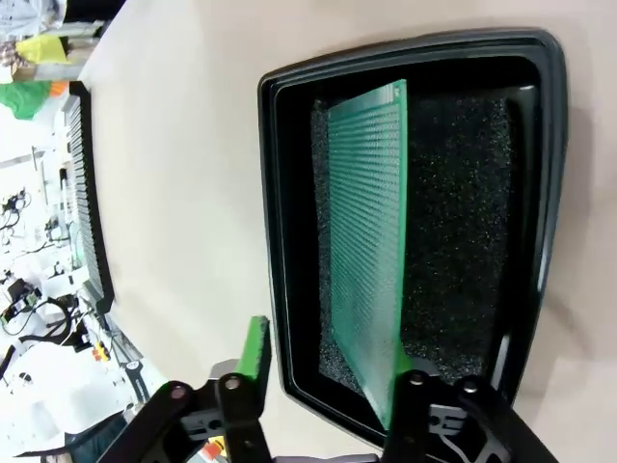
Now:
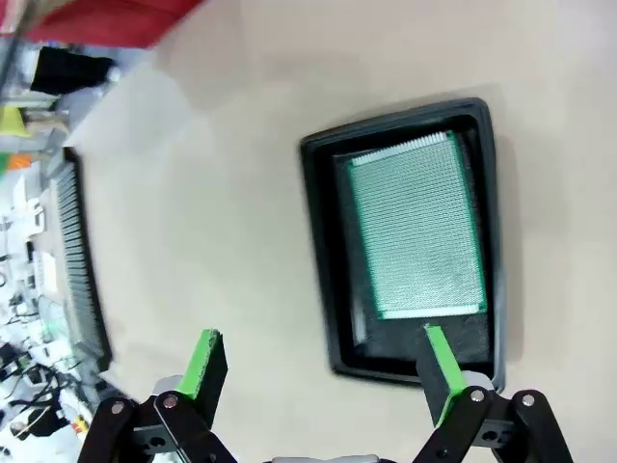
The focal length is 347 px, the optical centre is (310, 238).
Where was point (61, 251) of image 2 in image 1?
[75, 184]
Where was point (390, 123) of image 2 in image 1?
[388, 56]
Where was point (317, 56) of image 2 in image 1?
out of view
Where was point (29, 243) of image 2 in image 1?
[63, 170]
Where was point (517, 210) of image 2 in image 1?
[584, 234]
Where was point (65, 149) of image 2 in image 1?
[72, 83]
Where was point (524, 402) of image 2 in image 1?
on the gripper
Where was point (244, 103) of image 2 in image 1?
[222, 29]
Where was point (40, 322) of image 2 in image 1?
[70, 247]
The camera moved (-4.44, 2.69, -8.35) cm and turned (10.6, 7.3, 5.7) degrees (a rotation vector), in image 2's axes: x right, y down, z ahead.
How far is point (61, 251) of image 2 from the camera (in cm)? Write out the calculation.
Same point in image 1: (75, 184)
Lens distortion: too large to triangulate
Estimated depth ≈ 77.8 cm
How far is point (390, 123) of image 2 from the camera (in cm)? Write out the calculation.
Same point in image 1: (388, 56)
Lens distortion: too large to triangulate
Estimated depth ≈ 21.3 cm
